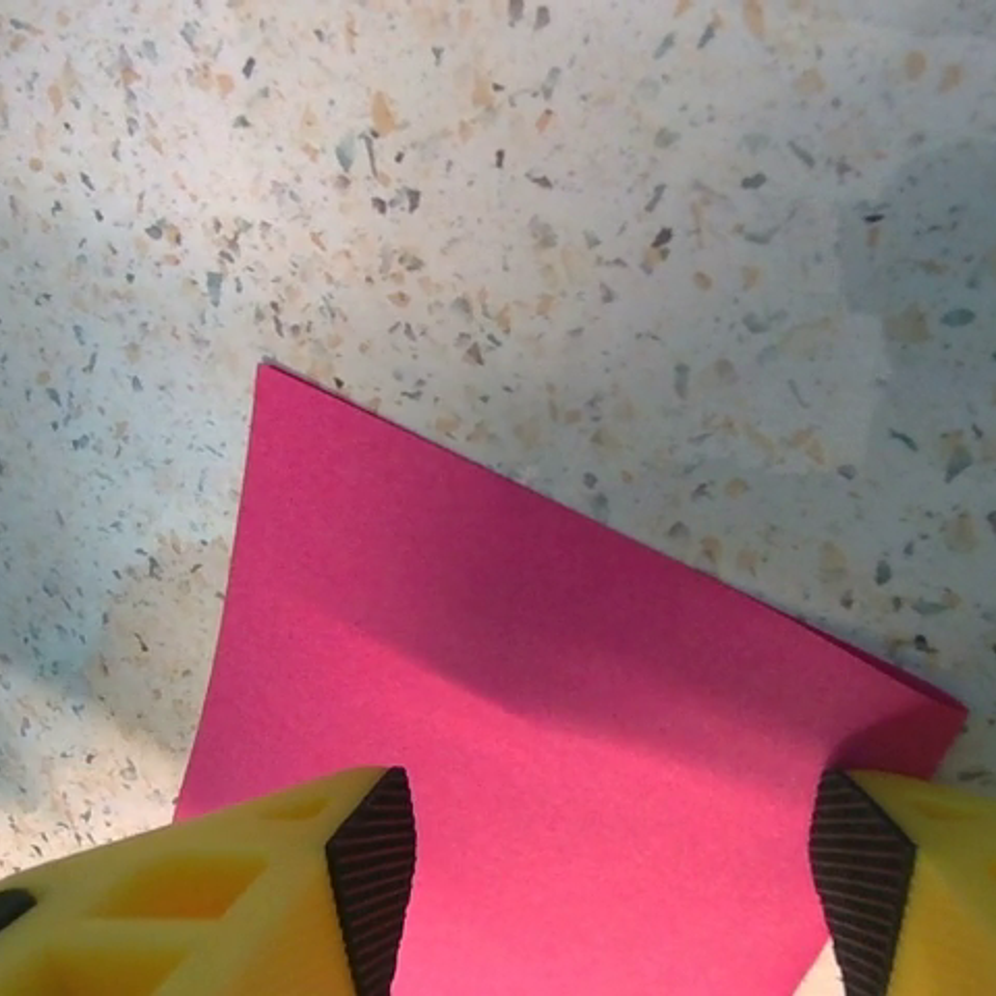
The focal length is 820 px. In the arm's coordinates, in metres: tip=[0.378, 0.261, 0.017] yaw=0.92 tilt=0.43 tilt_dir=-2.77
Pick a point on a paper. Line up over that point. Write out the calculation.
Paper: at (563, 687)
Spot straight below the gripper: (638, 774)
Error right in the picture ≈ -0.010 m
Error up in the picture ≈ 0.010 m
Picture right, in the arm's axes = (cos(yaw), sin(yaw)) = (cos(0.92), sin(0.92)) = (0.606, 0.796)
Picture up, in the arm's axes = (-sin(yaw), cos(yaw)) = (-0.796, 0.606)
Move = error right × picture right + error up × picture up = -0.010 × (0.606, 0.796) + 0.010 × (-0.796, 0.606) = (-0.014, -0.002) m
New position = tip + move = (0.378, 0.261) + (-0.014, -0.002) = (0.364, 0.259) m
Length of the move = √((-0.014)² + (-0.002)²) = 0.014 m
Lined up to begin with (within 0.02 m)? 0.014 < 0.02, so yes
